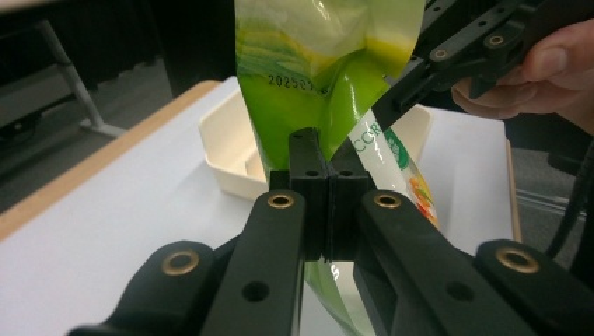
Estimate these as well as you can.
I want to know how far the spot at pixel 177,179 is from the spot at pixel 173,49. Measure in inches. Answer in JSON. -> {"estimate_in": 45.9}
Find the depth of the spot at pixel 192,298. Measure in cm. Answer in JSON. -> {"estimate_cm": 5.2}
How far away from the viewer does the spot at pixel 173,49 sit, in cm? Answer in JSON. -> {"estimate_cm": 135.6}
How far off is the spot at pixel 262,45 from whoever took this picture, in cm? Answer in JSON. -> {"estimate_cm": 10.4}
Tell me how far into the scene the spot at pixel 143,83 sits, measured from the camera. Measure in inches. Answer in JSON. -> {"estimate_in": 84.5}
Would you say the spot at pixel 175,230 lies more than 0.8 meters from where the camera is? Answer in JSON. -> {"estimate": false}
